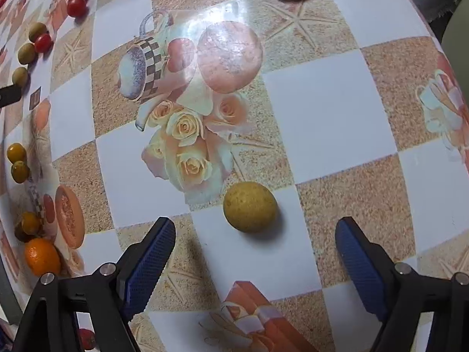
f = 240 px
If only the right half of the picture were blacked out, would the red cherry tomato at <78, 11> be mostly blacked out too?
No

Suppose two grippers wait at opposite side edges of the image. Which one, left or right, has the longer reach to the red cherry tomato at <78, 11>?
Right

